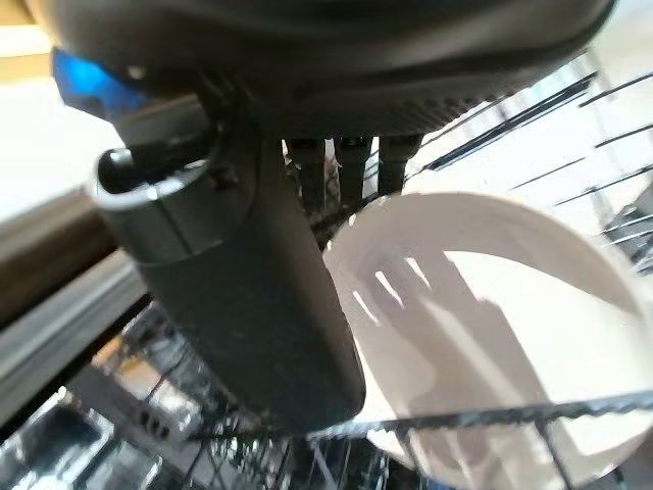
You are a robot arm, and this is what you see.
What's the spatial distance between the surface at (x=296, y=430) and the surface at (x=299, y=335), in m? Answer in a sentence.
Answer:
The 3D distance between the surface at (x=296, y=430) and the surface at (x=299, y=335) comes to 0.046m.
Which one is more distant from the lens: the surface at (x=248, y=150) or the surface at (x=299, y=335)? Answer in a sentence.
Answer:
Comparing how far the surface at (x=248, y=150) and the surface at (x=299, y=335) are from the camera, the farther is the surface at (x=299, y=335).
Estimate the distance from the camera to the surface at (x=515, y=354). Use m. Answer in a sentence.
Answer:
The distance from the camera to the surface at (x=515, y=354) is 0.179m.
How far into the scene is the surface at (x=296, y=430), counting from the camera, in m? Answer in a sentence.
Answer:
By my estimate, the surface at (x=296, y=430) is 0.100m from the camera.
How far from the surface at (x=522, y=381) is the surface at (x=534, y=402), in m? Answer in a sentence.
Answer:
The estimated distance from the surface at (x=522, y=381) to the surface at (x=534, y=402) is 0.012m.
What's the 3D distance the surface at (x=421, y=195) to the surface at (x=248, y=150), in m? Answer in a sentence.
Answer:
Taking depth into account, the surface at (x=421, y=195) and the surface at (x=248, y=150) are 0.136m apart.
